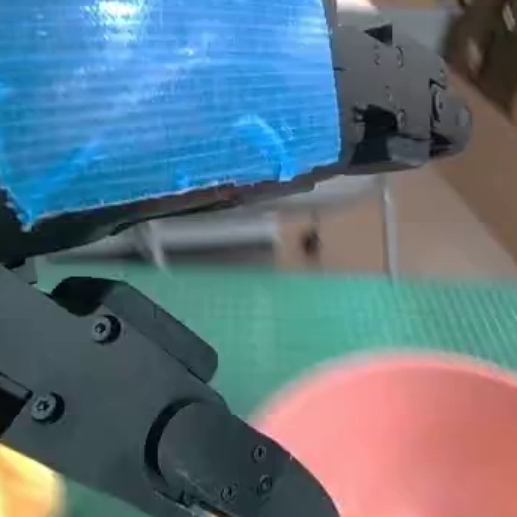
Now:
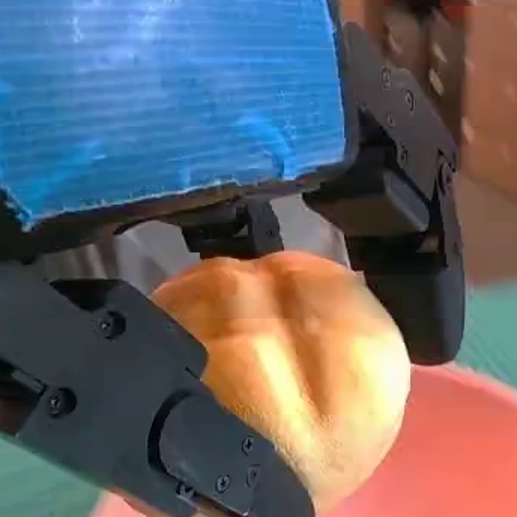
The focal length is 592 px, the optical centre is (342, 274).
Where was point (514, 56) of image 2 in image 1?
out of view
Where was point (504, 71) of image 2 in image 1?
out of view
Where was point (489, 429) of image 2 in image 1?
out of view
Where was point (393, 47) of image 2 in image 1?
out of view
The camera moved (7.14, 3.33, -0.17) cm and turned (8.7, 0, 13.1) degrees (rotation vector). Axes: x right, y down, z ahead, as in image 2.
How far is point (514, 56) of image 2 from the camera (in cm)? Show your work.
Match in image 1: out of view, so can't triangulate
Depth by eye ~ 234.3 cm
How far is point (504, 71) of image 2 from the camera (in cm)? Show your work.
Match in image 1: out of view, so can't triangulate
Depth by eye ~ 241.2 cm
